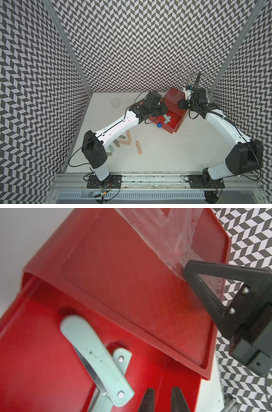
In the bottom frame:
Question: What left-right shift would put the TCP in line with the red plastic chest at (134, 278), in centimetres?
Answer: 1.4 cm left.

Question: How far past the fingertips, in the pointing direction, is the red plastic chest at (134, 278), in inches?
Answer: 2.7 in.

